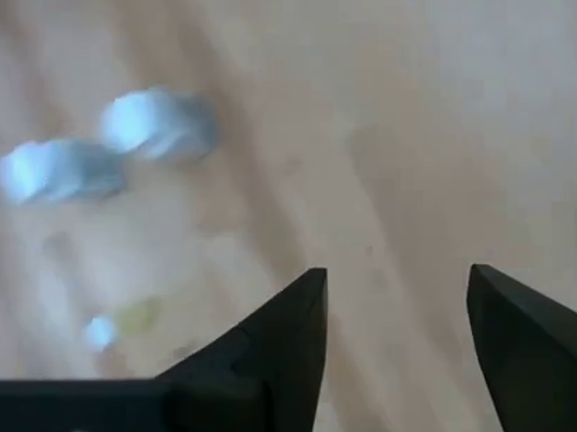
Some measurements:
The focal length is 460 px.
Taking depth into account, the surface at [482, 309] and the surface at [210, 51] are 369 millimeters apart.
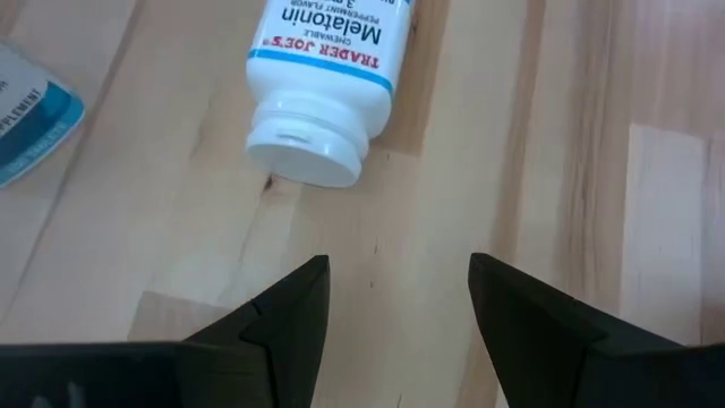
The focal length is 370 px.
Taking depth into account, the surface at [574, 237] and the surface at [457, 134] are 62 millimeters apart.
